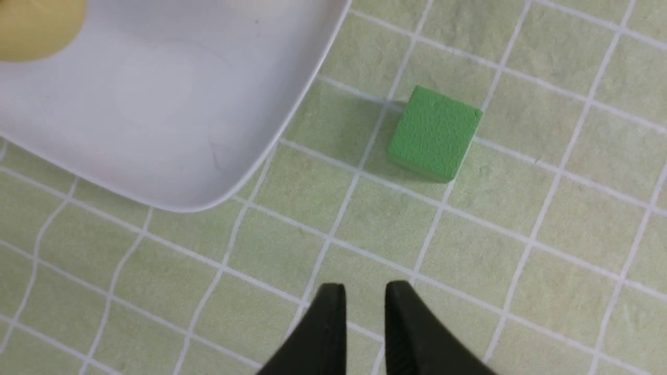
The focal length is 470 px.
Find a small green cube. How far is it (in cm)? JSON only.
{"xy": [439, 123], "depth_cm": 22.2}
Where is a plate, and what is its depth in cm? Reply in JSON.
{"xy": [153, 108], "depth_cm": 26.8}
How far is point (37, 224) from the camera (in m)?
0.273
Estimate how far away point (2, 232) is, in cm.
27.5
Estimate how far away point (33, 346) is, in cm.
26.8
